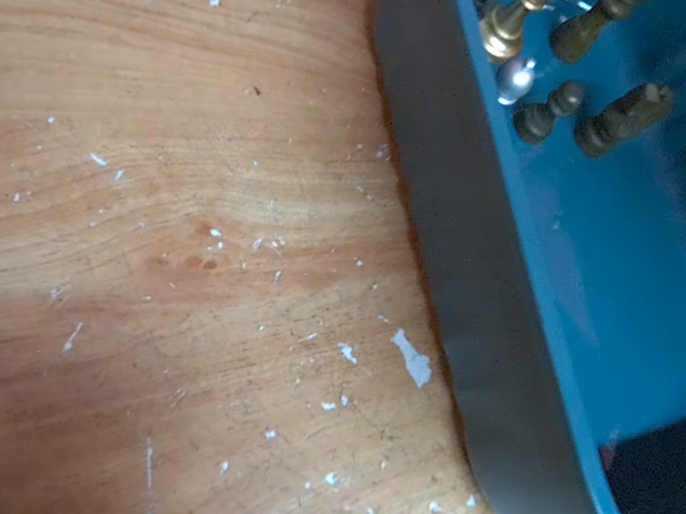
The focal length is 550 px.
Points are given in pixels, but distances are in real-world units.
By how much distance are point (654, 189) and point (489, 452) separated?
162 mm

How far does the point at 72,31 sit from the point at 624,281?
232mm

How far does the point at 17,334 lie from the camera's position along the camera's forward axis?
14.6cm

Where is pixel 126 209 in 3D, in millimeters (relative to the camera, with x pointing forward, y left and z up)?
(168, 68, 14)

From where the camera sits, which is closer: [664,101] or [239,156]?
[239,156]

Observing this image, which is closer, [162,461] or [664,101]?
[162,461]

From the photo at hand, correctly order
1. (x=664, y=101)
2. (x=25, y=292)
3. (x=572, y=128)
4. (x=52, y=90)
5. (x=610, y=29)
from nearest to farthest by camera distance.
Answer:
(x=25, y=292) → (x=52, y=90) → (x=664, y=101) → (x=572, y=128) → (x=610, y=29)

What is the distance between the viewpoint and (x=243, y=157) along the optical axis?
0.190 metres

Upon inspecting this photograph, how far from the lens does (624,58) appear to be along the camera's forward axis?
279 millimetres

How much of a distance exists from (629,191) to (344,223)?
0.468 feet

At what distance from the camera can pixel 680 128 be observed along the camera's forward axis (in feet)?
0.864

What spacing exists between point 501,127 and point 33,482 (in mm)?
150

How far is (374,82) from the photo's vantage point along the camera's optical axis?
22.3 cm

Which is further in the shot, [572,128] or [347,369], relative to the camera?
[572,128]

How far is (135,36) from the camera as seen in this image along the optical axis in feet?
0.615

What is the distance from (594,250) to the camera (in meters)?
0.240

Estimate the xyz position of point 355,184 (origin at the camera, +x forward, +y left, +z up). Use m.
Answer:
(0.205, -0.004, 0.025)

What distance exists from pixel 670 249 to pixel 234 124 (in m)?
0.201

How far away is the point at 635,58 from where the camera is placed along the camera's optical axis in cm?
27.7

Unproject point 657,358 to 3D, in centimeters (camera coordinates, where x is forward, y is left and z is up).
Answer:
(23.6, -12.9, -4.0)

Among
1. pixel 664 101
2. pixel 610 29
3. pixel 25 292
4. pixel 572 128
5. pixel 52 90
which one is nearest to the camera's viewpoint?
pixel 25 292

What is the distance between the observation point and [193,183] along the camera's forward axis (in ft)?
0.590

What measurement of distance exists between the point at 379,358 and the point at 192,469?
0.070m
